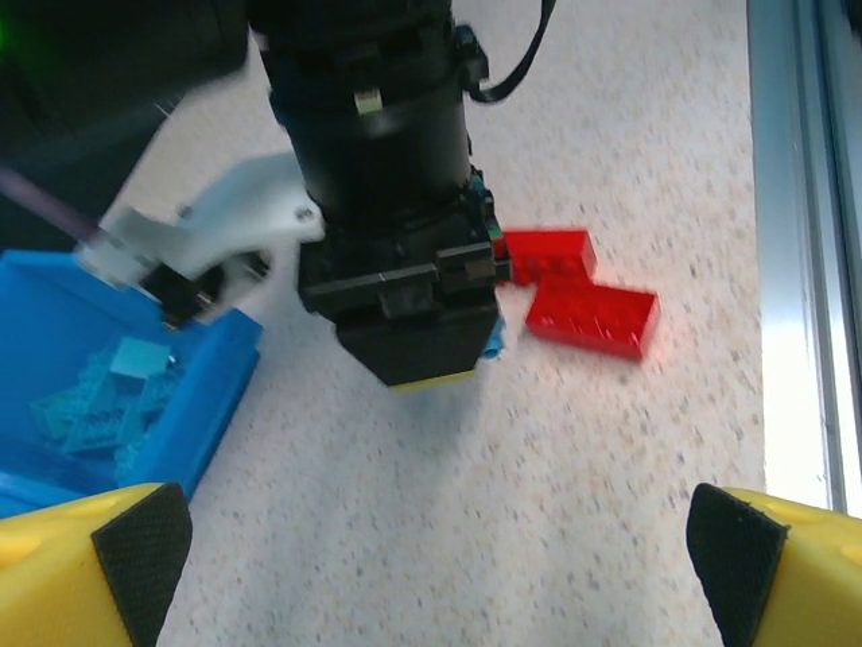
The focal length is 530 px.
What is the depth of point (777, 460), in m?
0.228
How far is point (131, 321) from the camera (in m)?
0.471
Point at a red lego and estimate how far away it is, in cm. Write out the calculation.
Pixel: (609, 320)
Edges: (534, 300), (654, 329)
Apparent size = √((654 − 534)² + (329 − 300)²) = 123 px
Physical size ≈ 6.5 cm
Distance from the camera = focal length × physical size / apparent size = 530 × 6.5 / 123 = 28.0 cm
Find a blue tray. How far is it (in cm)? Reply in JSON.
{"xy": [63, 320], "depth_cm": 46.7}
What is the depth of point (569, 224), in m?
0.340
